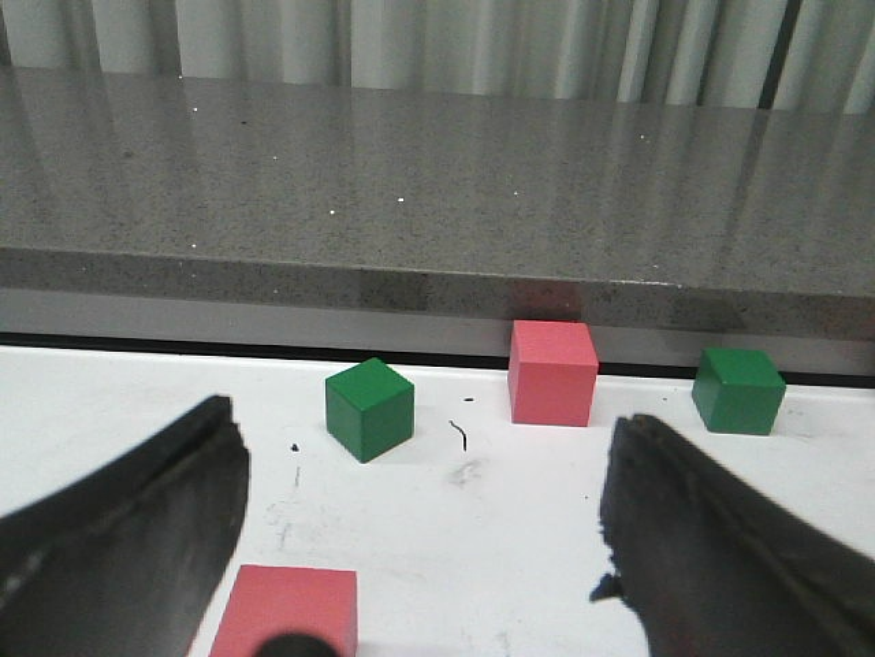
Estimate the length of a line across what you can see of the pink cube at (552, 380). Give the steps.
Real size ≈ 8.0 cm
Edge pixels: (551, 423), (555, 322)
Apparent size = √((555 - 551)² + (423 - 322)²) = 101 px
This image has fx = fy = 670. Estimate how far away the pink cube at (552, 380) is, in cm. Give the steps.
Depth = focal length · real size / apparent size = 670 · 8.0 / 101 = 53.1 cm
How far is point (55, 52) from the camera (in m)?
1.093
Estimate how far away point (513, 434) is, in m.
0.518
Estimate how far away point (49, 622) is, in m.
0.065
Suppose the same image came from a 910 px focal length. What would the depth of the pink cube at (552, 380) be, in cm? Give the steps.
Depth = focal length · real size / apparent size = 910 · 8.0 / 101 = 72.1 cm
